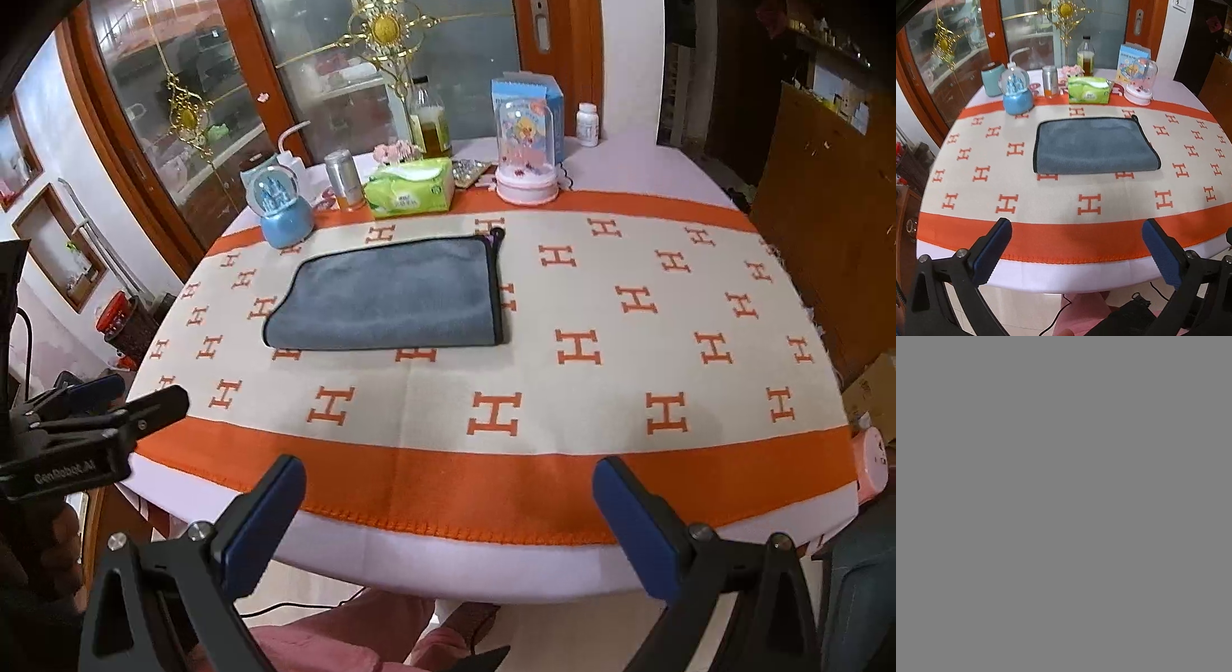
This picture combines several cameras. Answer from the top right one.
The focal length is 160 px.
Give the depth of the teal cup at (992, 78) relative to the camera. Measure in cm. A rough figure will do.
51
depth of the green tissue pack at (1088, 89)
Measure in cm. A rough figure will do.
46
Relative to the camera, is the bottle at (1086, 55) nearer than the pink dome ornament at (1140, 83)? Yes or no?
No
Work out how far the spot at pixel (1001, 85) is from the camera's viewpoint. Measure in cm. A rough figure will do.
40
